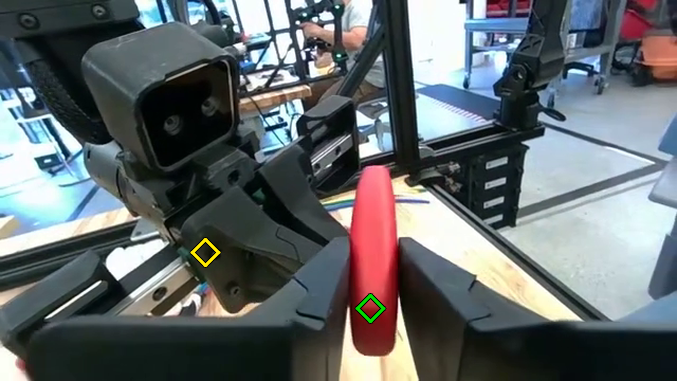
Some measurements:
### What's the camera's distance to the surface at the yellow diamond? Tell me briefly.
Around 13.8 centimeters.

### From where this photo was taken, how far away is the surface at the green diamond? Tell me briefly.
Around 8.6 centimeters.

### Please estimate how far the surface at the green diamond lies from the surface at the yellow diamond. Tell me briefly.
~8.1 centimeters

